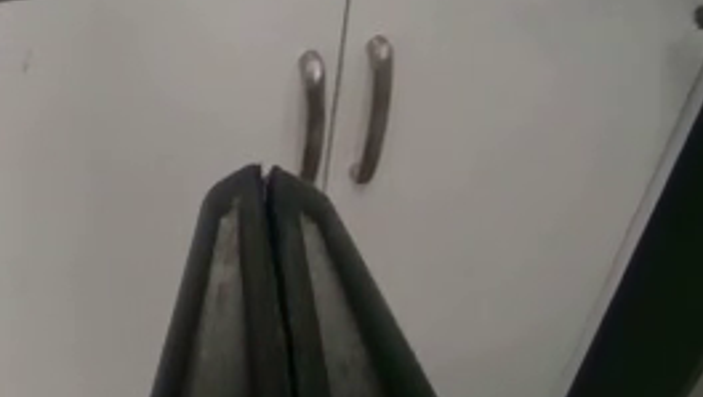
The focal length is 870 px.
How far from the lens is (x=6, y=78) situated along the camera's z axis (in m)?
0.37

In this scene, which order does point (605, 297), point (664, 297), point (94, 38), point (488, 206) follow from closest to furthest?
point (94, 38), point (488, 206), point (605, 297), point (664, 297)

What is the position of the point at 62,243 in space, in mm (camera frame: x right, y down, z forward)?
(-153, 24, 445)

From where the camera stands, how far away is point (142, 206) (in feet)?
1.49

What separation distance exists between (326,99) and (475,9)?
0.09 meters

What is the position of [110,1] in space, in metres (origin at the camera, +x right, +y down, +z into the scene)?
(-0.106, -0.087, 0.375)

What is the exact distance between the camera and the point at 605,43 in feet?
1.75

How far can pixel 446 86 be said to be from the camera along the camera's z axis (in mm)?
499

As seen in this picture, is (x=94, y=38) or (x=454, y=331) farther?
(x=454, y=331)

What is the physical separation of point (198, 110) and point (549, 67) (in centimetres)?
21.0

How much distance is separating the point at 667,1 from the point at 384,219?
19.9 cm

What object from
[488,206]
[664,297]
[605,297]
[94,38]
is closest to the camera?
[94,38]

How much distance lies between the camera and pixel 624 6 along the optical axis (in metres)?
0.52

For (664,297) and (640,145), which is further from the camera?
(664,297)

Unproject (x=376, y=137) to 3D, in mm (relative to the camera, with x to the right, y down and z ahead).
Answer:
(11, -33, 483)

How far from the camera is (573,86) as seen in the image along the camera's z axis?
546 millimetres

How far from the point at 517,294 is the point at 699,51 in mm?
202

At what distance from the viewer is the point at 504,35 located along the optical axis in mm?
494

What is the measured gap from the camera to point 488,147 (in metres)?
0.55

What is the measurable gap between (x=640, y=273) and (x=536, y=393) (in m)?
0.20

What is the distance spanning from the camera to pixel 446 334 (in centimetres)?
66.0

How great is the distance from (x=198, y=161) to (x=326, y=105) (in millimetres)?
73
